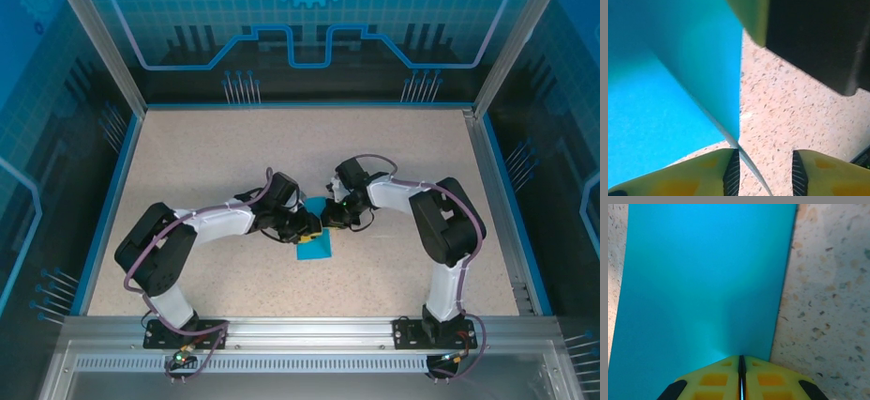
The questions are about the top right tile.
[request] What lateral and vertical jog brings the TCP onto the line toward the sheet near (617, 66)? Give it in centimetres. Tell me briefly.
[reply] Correction is 5.5 cm left and 2.3 cm up.
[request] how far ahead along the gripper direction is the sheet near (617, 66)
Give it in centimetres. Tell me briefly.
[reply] About 2.2 cm.
